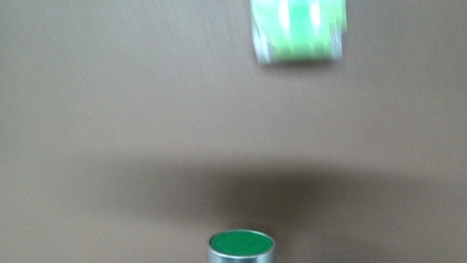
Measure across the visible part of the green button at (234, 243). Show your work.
Actual span ≈ 2.5 cm
Edges: (209, 243), (273, 243)
Span in pixels = 273 − 209 = 64 px
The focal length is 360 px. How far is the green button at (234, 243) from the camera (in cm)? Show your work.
Distance = focal length × actual span / span in pixels = 360 × 2.5 / 64 = 14.1 cm
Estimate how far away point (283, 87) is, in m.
0.17
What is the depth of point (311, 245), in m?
0.19
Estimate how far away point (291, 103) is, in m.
0.17
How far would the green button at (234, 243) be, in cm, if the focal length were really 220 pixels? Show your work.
Distance = focal length × actual span / span in pixels = 220 × 2.5 / 64 = 8.6 cm
